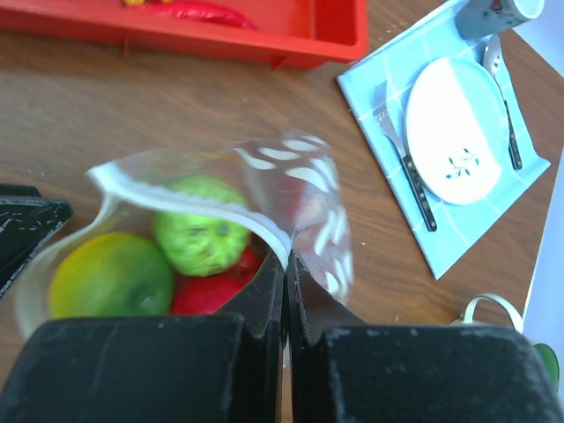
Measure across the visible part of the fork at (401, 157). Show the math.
Real size ≈ 20.4 cm
Edges: (376, 87), (427, 229)
Size in the image = sqrt((427 - 376)^2 + (229 - 87)^2) = 151 px
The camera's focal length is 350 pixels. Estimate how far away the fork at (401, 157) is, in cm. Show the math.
Depth = focal length * real size / size in the image = 350 * 20.4 / 151 = 47.3 cm
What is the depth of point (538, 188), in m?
0.60
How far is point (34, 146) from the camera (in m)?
0.29
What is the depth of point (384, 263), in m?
0.46
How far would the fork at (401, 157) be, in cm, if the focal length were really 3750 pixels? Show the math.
Depth = focal length * real size / size in the image = 3750 * 20.4 / 151 = 506.6 cm
